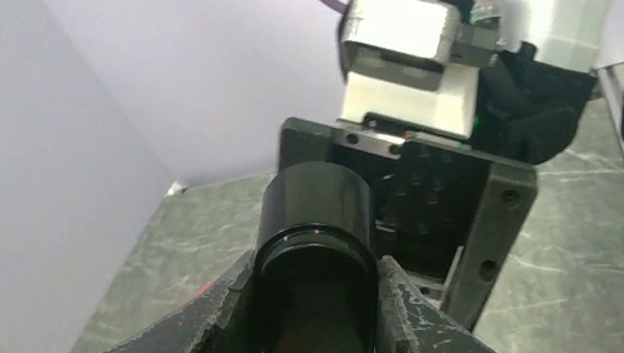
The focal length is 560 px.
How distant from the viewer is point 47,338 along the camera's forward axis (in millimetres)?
723

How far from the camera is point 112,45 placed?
2.840 ft

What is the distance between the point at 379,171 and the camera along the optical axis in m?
0.255

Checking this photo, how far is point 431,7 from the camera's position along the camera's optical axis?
21.2 cm

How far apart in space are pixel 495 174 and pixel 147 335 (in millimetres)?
174

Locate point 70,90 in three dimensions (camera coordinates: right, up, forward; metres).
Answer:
(-0.358, 0.126, 0.853)

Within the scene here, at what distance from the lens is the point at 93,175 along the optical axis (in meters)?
0.856

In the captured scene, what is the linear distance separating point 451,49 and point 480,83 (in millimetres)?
115

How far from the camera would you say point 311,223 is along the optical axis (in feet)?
0.379

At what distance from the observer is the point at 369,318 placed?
0.405ft

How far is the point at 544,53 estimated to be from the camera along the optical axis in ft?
1.046

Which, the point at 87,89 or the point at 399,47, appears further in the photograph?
the point at 87,89

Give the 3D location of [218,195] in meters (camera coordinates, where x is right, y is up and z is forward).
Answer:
(-0.148, -0.031, 0.899)

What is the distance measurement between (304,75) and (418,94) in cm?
59.6

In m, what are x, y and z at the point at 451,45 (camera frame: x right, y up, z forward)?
(0.054, 0.050, 0.212)

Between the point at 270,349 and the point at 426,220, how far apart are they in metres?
0.145

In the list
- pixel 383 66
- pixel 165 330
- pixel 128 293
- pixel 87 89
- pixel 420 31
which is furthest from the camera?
pixel 87 89

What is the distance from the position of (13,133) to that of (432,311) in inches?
30.36

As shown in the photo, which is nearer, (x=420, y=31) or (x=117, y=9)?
(x=420, y=31)

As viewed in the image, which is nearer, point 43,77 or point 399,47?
point 399,47

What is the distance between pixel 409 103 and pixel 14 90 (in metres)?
0.685

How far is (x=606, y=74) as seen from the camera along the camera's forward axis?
70.9cm

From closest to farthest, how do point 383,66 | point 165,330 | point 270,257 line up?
point 165,330, point 270,257, point 383,66
